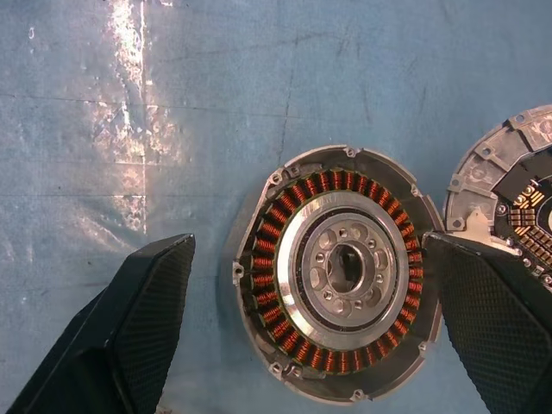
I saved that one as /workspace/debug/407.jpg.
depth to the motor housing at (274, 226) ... 13.1 cm
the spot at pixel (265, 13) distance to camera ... 16.9 cm
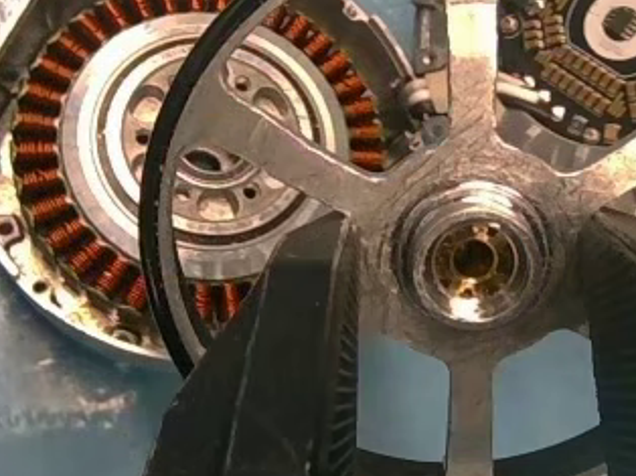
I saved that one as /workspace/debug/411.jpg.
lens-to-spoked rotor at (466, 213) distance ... 9.3 cm
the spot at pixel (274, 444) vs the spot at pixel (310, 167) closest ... the spot at pixel (274, 444)
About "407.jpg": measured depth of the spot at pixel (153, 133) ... 13.9 cm
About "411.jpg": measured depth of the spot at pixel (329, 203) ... 9.9 cm
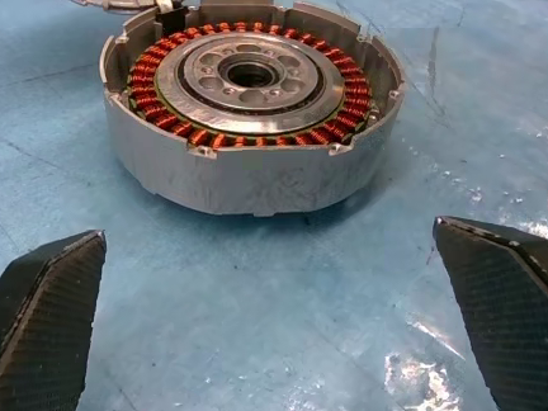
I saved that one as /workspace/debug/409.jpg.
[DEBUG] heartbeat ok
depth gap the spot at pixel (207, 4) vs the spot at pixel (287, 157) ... 5.6 cm
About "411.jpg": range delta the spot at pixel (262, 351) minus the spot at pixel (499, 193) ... -2.0 cm
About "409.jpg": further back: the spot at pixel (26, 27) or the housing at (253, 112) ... the spot at pixel (26, 27)
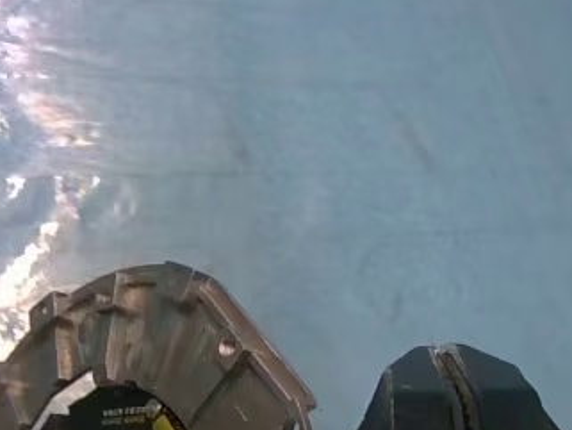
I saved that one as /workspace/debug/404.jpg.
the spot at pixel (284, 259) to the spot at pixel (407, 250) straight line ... 4.7 cm
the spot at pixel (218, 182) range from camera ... 24.8 cm
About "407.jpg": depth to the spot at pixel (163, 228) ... 13.6 cm
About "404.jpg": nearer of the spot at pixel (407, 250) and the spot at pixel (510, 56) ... the spot at pixel (407, 250)
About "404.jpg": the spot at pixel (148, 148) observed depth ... 24.7 cm
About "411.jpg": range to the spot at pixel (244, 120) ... 9.9 cm
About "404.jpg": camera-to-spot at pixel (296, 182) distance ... 25.7 cm
